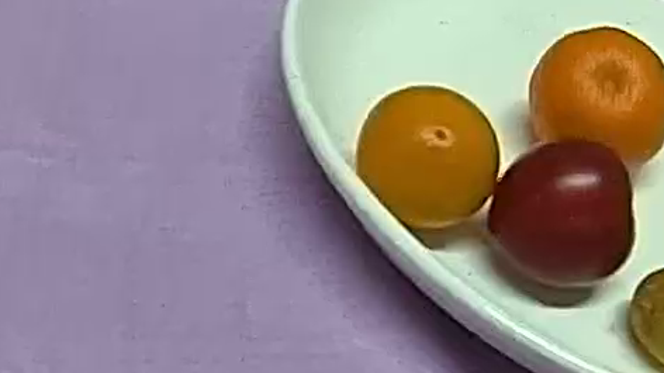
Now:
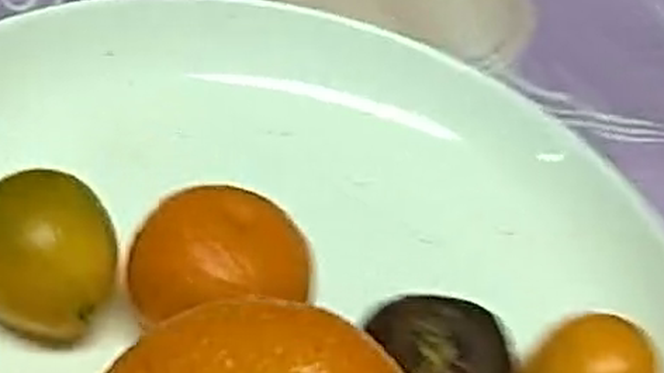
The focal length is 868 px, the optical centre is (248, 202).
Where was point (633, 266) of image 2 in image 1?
out of view
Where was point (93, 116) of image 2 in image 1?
out of view
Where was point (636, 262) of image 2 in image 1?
out of view
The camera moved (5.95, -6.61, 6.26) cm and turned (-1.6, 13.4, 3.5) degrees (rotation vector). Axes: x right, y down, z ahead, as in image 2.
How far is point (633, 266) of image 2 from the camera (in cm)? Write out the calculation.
Same point in image 1: out of view, so can't triangulate
Depth by eye ≈ 24.8 cm
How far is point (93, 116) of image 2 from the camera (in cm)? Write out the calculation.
Same point in image 1: out of view, so can't triangulate
Depth by eye ≈ 26.2 cm
